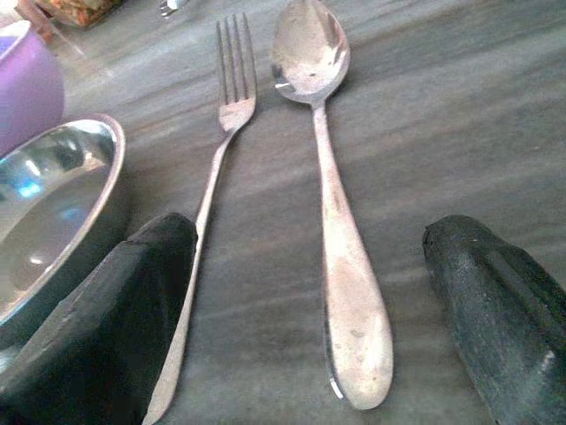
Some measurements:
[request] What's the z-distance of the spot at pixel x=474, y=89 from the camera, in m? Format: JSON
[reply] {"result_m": 0.125}
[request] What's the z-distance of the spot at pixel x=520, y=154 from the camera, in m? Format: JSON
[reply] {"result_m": 0.104}
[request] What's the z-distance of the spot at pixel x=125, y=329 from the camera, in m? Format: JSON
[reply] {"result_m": 0.061}
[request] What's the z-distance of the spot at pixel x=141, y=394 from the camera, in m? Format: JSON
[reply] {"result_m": 0.068}
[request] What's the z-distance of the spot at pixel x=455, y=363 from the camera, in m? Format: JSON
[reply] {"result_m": 0.081}
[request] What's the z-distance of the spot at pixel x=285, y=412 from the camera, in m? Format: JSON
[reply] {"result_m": 0.088}
